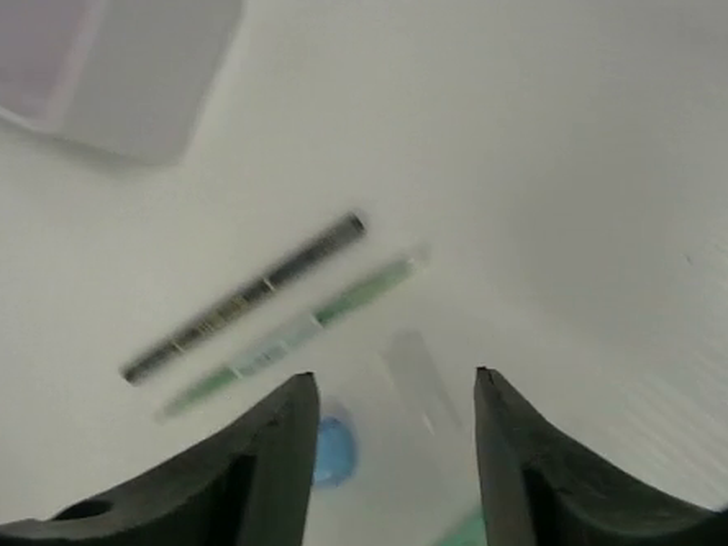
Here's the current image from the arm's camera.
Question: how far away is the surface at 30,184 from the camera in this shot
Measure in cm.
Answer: 36.7 centimetres

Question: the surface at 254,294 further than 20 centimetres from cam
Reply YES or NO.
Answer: YES

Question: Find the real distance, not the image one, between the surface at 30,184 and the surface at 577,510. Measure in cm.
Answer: 37.0 centimetres

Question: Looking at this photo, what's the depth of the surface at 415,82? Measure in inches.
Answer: 10.8 inches

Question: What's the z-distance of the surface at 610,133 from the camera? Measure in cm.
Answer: 23.7 centimetres

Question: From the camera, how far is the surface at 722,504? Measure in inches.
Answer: 8.2 inches

